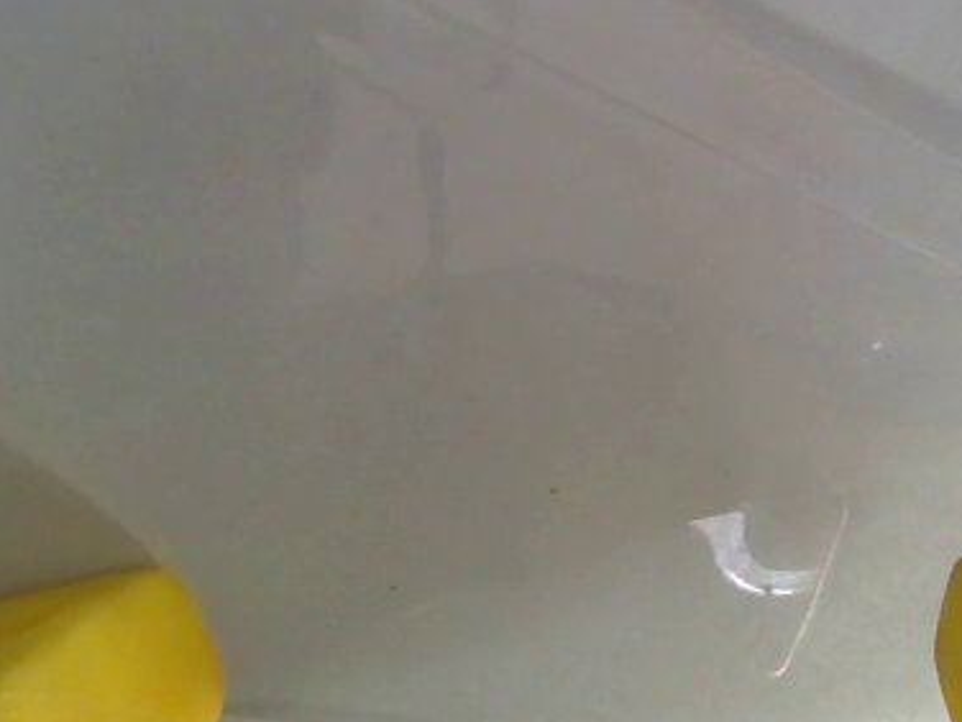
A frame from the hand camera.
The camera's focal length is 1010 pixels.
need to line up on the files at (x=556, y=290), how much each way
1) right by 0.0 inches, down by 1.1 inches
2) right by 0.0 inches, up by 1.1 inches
2)

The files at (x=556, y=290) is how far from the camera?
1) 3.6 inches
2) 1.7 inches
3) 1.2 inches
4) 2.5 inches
1)

